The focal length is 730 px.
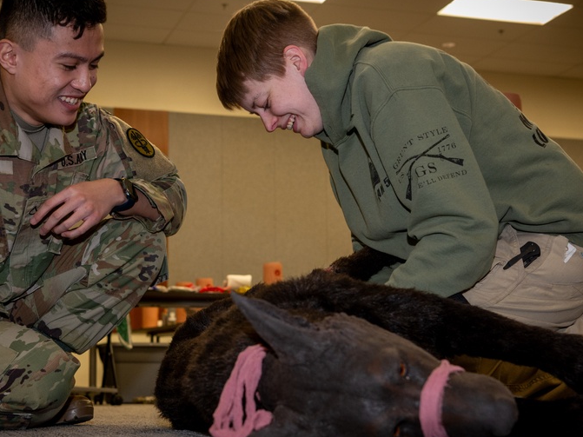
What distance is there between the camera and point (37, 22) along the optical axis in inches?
76.4

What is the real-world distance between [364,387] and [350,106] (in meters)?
0.89

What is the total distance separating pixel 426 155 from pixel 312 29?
543 mm

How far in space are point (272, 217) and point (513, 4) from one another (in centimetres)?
317

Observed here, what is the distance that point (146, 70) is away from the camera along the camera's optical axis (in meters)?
7.72

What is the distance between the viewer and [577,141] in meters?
9.11

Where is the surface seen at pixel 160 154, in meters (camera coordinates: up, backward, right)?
(0.21, -2.33, -0.42)

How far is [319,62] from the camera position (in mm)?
1628

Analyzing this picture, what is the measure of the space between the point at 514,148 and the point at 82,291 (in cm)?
121

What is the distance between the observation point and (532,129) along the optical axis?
1695 mm

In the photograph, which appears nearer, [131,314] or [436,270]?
[436,270]

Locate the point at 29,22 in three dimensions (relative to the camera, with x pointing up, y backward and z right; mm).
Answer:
(532, -1946, -710)

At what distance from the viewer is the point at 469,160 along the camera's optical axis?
1.38m

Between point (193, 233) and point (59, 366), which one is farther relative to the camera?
point (193, 233)

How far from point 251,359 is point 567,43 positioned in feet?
25.5

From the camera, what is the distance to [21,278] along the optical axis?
2.02 meters

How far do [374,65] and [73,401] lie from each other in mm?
1187

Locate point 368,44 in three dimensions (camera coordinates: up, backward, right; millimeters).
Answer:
(394, -1675, 175)

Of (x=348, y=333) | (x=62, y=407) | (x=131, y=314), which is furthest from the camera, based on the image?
(x=131, y=314)

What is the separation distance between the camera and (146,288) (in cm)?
218

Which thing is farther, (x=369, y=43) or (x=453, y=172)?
(x=369, y=43)

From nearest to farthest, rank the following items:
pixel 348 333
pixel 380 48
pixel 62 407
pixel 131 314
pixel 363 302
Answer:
pixel 348 333, pixel 363 302, pixel 380 48, pixel 62 407, pixel 131 314

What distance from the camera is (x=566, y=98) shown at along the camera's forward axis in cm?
914
